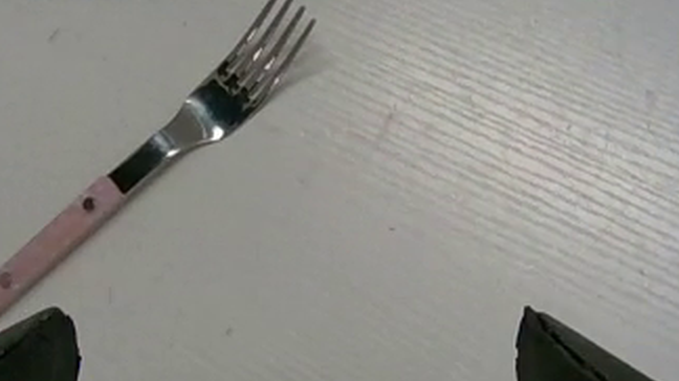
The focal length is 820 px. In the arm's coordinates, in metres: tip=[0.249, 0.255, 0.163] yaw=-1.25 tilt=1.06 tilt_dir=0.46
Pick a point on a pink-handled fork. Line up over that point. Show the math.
Pink-handled fork: pixel (112, 183)
Going straight down, the gripper lands at: (410, 351)
Offset right in the image ≈ -0.114 m
Offset up in the image ≈ 0.063 m
Image right, in the arm's axes = (cos(yaw), sin(yaw)) = (cos(-1.25), sin(-1.25)) = (0.315, -0.949)
Image up, in the arm's axes = (-sin(yaw), cos(yaw)) = (0.949, 0.315)
Move = offset right × image right + offset up × image up = -0.114 × (0.315, -0.949) + 0.063 × (0.949, 0.315) = (0.024, 0.128) m
New position = tip + move = (0.249, 0.255) + (0.024, 0.128) = (0.273, 0.383) m
Distance to move = √(0.024² + 0.128²) = 0.130 m
Lined up before moving (within 0.02 m)? 0.130 ≥ 0.02, so no
